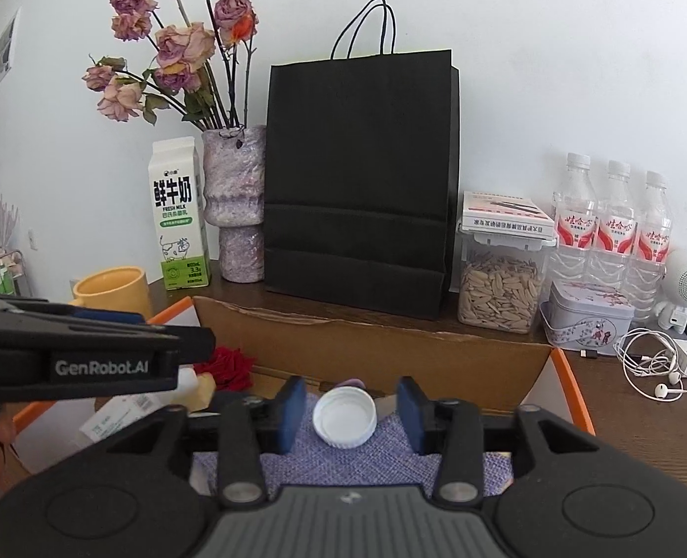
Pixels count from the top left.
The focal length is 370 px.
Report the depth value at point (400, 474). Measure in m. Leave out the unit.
0.140

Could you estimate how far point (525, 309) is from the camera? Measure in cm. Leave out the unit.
39.4

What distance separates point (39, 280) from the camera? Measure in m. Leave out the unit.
1.207

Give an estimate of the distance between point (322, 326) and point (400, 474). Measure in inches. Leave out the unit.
6.6

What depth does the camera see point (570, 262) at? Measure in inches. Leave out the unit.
16.2

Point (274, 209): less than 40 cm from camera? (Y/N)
N

